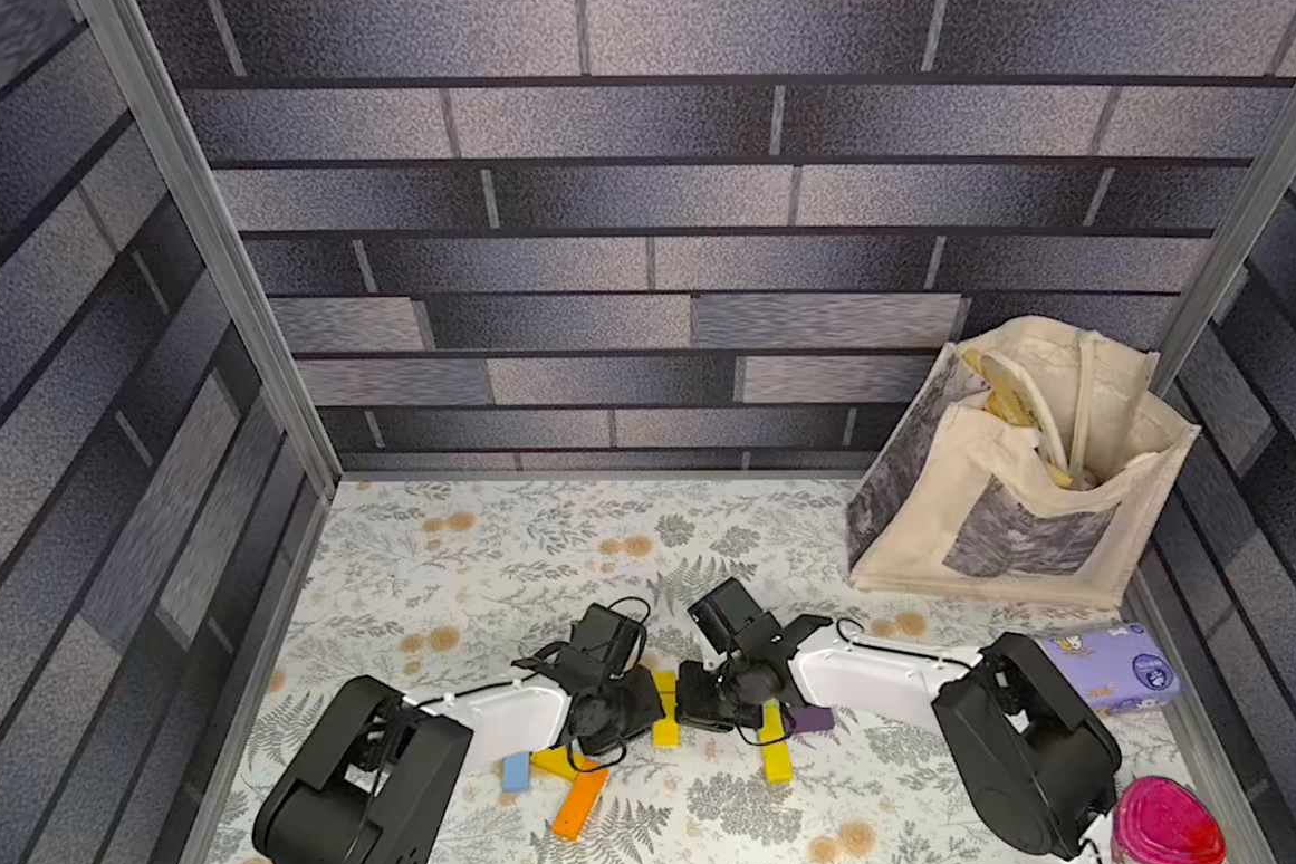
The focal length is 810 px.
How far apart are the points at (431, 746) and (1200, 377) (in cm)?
105.4
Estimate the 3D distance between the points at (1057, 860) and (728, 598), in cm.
36.5
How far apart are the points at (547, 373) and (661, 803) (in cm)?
60.1
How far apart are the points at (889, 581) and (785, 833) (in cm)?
37.7
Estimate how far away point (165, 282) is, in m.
0.892
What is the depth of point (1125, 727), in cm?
97.6
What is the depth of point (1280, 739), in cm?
90.2
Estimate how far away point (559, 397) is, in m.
1.175
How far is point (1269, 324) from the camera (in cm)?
92.2
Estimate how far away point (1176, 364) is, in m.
1.081
